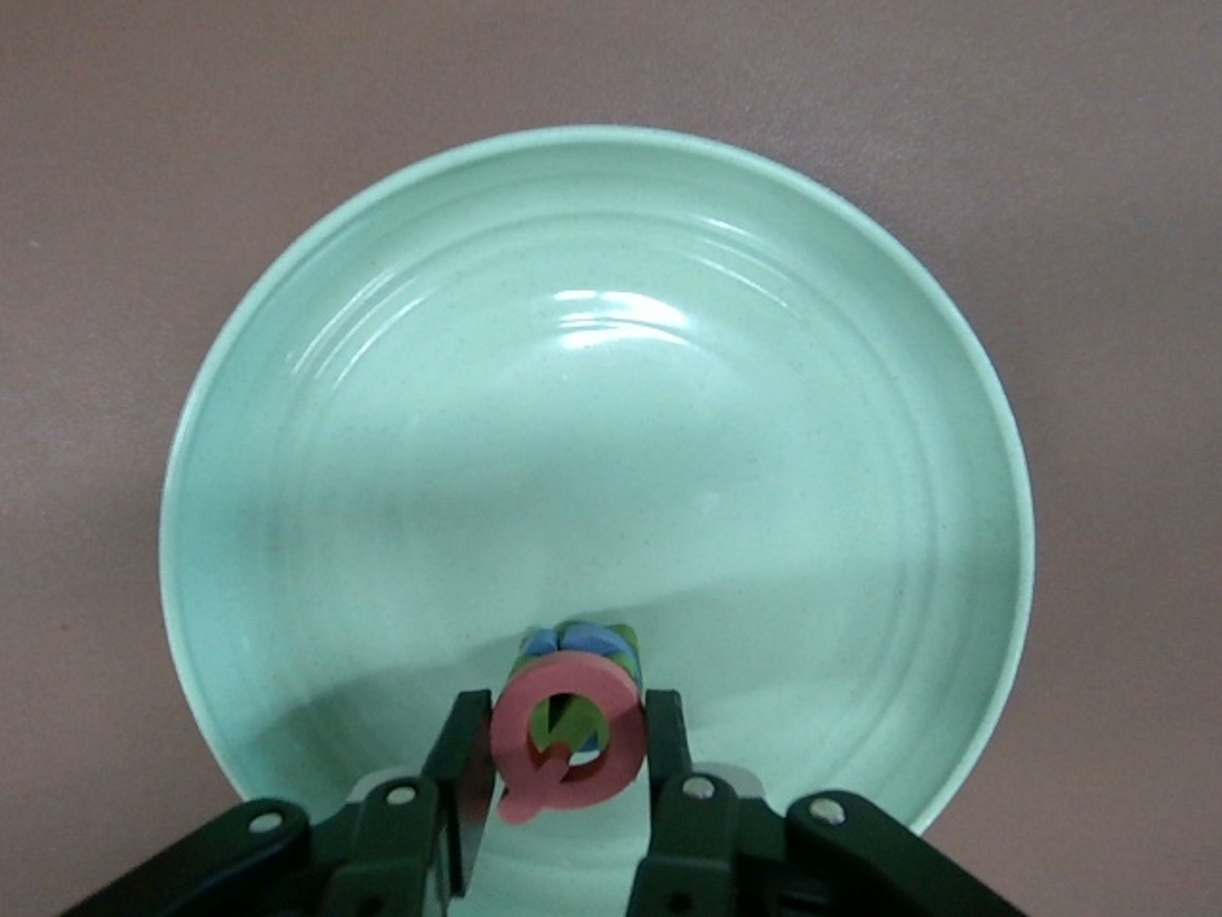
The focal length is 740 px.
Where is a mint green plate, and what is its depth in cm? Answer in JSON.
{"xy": [600, 373], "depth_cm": 18.0}
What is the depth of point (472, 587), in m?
0.189
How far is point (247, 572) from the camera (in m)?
0.179
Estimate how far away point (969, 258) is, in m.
0.180
